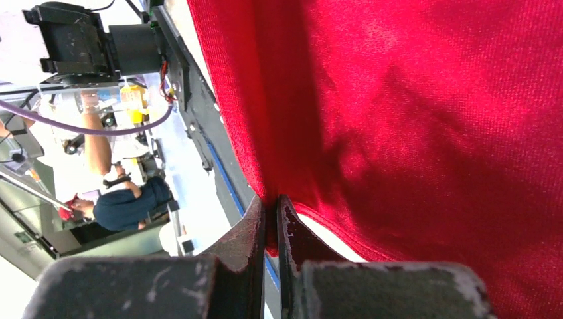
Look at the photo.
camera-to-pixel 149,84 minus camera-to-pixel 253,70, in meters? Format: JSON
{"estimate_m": 0.561}
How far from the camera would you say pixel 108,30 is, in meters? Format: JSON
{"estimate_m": 0.352}
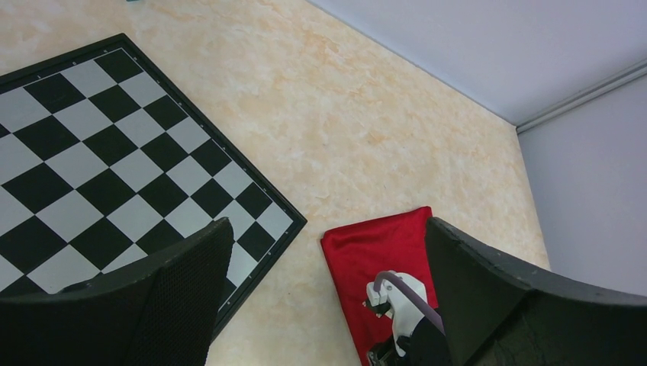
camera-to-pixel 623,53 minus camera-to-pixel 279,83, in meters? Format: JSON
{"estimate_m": 0.220}
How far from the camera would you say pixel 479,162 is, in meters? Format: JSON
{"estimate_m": 0.772}
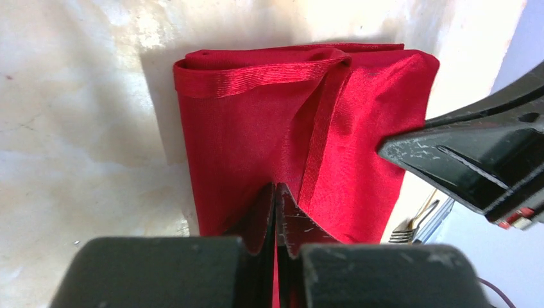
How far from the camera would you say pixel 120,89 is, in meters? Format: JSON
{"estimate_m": 0.086}
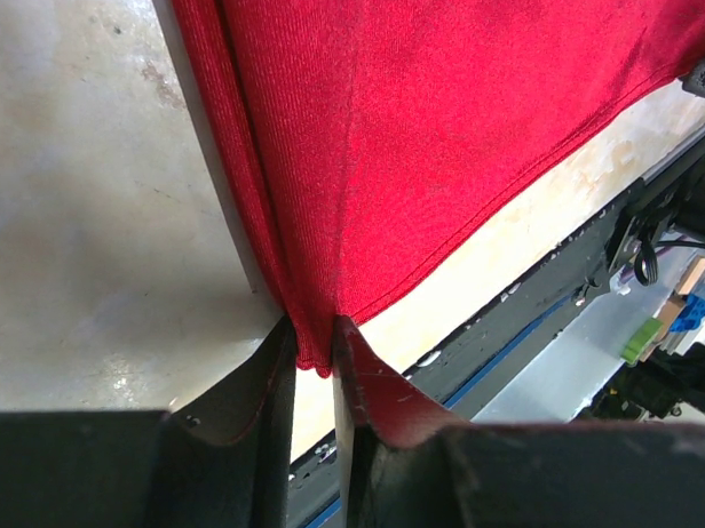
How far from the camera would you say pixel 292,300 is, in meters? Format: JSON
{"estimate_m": 0.135}
